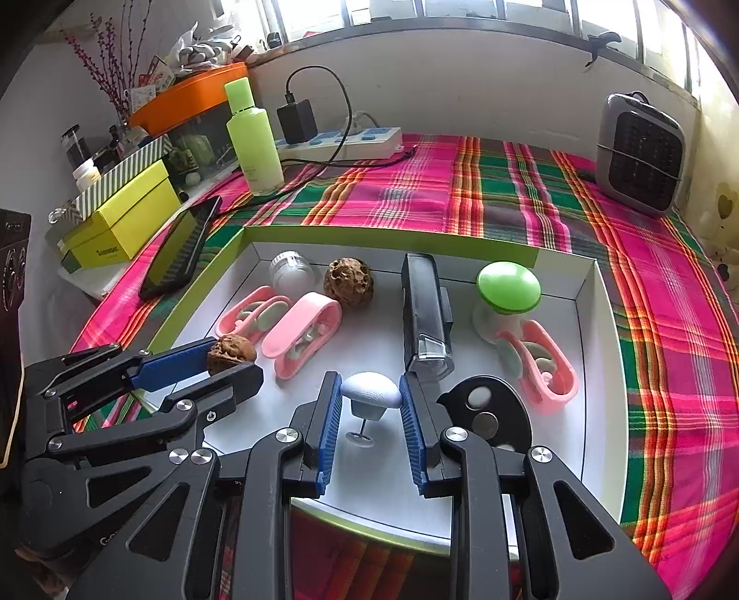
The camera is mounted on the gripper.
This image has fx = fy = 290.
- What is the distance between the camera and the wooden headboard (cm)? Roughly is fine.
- The camera can't see the wooden headboard from here.
- Can you tell how far the white mushroom-shaped knob is from the camera (cm)? Roughly is fine.
- Approx. 11 cm
